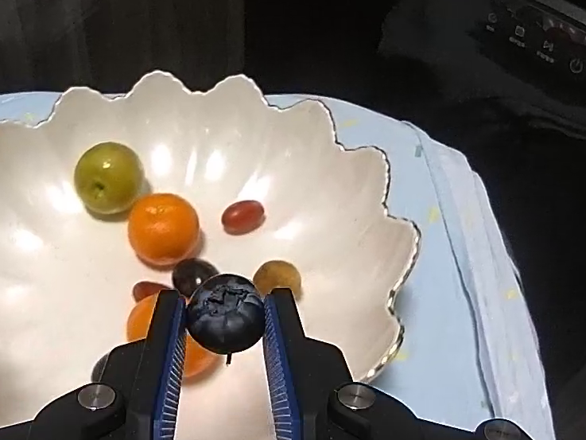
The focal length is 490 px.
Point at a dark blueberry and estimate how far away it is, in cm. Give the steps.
Position in the image: (227, 310)
Edges: (203, 283), (247, 348)
Apparent size = √((247 − 203)² + (348 − 283)²) = 78 px
True size ≈ 1.9 cm
Distance = focal length × true size ÷ apparent size = 490 × 1.9 ÷ 78 = 11.9 cm
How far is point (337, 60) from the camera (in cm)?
54.7
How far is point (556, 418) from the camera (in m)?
0.397
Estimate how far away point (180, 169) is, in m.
0.352
